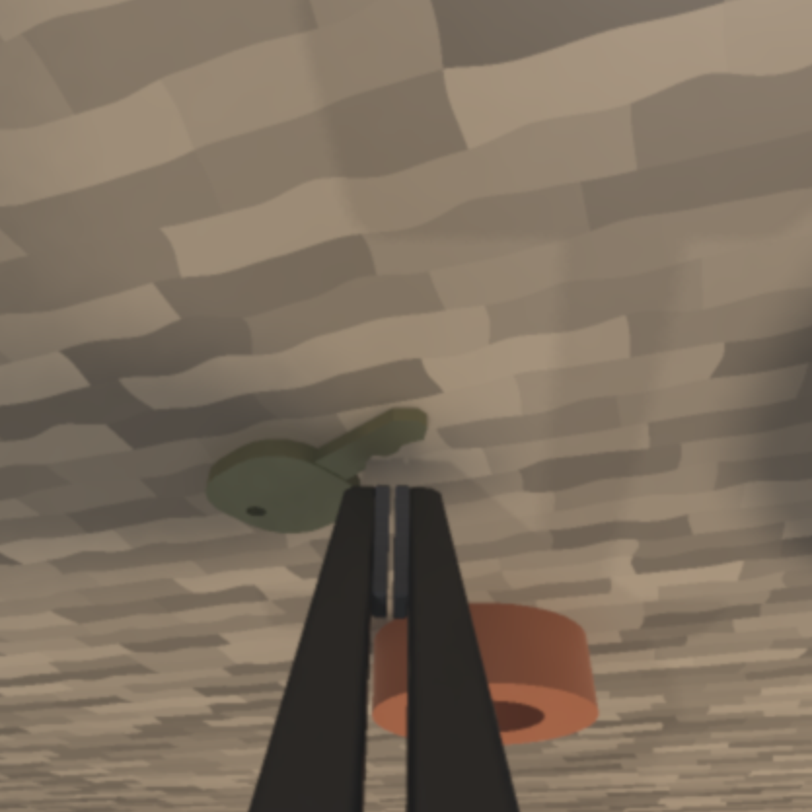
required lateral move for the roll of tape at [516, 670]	Right.
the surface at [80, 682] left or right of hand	Left.
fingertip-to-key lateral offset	Left 1.6 centimeters.
